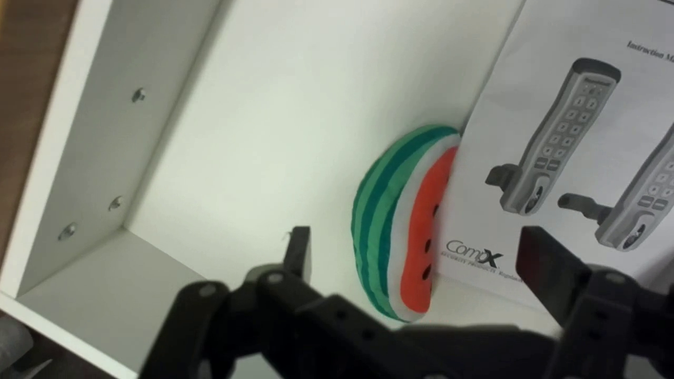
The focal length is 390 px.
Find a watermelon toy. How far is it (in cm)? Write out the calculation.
Location: (403, 185)
Opposite edges: (353, 210), (433, 225)
Apparent size = sqrt((433 - 353)^2 + (225 - 210)^2) = 81 px
Physical size ≈ 4.5 cm
Depth = focal length * physical size / apparent size = 390 * 4.5 / 81 = 21.7 cm
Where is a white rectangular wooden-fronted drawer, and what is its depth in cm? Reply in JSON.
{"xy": [233, 104], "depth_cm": 25.1}
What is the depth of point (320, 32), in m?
0.224
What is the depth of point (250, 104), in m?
0.249
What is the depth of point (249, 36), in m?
0.232
